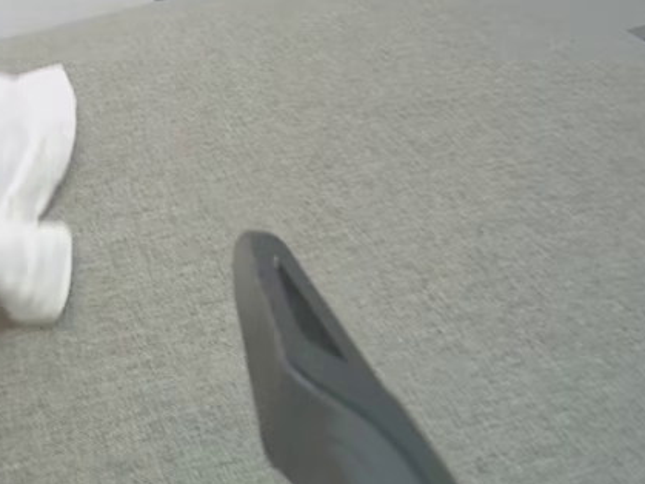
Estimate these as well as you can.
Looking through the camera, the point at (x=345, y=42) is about 358mm away.
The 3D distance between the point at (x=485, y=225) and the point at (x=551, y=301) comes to 32mm.
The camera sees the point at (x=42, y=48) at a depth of 357mm.
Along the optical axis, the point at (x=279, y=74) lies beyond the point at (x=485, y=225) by 70mm.
